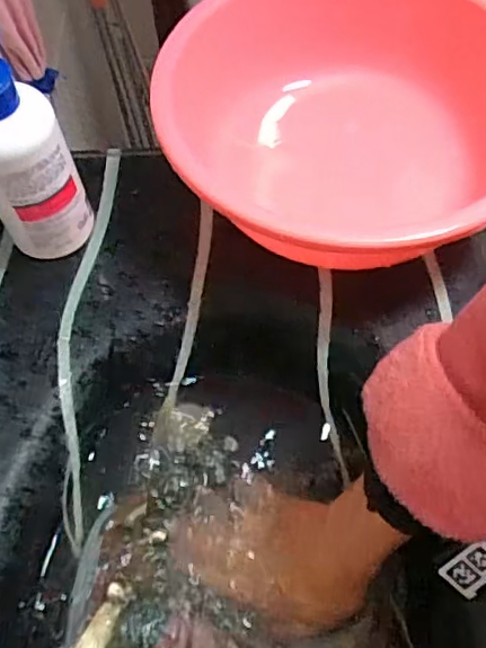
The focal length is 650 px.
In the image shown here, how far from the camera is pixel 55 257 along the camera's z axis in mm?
554

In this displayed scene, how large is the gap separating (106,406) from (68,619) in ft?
0.49

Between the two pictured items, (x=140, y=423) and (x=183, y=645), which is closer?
(x=183, y=645)

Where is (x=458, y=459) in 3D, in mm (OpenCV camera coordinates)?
(109, 68, 338)

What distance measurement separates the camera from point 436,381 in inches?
13.41

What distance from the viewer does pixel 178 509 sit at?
50.7 cm

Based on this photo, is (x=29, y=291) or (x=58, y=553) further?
(x=29, y=291)

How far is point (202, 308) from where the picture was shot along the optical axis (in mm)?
545

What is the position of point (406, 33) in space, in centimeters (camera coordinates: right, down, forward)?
(15.3, -27.1, 58.8)

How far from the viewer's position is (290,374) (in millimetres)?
550

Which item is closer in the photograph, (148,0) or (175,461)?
(175,461)

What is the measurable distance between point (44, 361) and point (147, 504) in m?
0.14

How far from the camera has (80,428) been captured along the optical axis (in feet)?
1.69

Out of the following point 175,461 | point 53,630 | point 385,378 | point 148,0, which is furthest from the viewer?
point 148,0

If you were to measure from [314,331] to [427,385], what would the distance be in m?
0.21

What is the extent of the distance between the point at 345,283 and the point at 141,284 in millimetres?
168

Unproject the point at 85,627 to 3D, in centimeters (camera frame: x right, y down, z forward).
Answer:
(-10.8, 20.7, 46.9)

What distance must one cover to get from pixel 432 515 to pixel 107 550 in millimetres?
254

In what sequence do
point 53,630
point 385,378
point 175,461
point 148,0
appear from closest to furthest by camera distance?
point 385,378 < point 53,630 < point 175,461 < point 148,0

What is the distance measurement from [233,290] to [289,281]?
0.153 ft

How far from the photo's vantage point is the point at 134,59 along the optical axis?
96.5 cm

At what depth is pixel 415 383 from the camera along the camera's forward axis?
34.7 centimetres

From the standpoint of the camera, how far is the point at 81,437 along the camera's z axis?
1.692 feet
